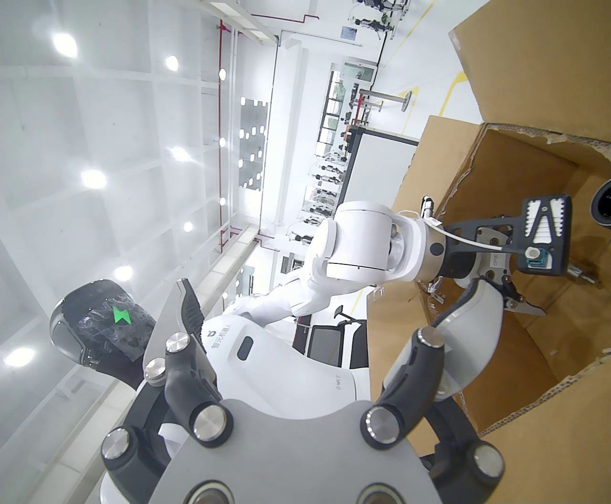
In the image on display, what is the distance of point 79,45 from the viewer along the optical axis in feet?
8.06

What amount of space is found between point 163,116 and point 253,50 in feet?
7.92

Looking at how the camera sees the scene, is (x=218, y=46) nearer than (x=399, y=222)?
No

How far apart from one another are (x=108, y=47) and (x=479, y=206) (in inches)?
180.24

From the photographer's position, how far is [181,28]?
348.7cm

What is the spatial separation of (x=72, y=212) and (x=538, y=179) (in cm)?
439.7

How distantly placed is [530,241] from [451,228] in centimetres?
7.3

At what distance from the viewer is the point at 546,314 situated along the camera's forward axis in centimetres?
28.5

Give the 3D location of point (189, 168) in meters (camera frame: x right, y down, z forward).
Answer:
(-2.222, -1.740, 4.573)

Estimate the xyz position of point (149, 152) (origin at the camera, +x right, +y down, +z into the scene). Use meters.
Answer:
(-2.525, -1.729, 3.770)

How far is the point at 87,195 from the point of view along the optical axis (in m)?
3.14

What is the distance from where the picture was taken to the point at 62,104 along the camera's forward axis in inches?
99.95

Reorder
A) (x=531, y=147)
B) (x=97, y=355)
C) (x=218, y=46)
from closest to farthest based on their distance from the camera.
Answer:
1. (x=531, y=147)
2. (x=97, y=355)
3. (x=218, y=46)

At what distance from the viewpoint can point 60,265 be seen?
3.02m

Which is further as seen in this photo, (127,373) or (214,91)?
(214,91)

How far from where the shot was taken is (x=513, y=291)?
0.27m

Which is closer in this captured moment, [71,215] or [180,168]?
[71,215]

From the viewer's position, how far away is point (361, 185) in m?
0.87

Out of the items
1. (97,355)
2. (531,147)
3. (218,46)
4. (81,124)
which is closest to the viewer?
(531,147)

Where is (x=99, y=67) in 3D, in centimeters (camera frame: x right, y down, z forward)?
(-261.9, -249.1, 273.5)

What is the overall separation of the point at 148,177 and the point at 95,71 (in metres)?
1.58

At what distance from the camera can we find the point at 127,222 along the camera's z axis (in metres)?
3.77

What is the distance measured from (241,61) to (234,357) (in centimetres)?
608.8
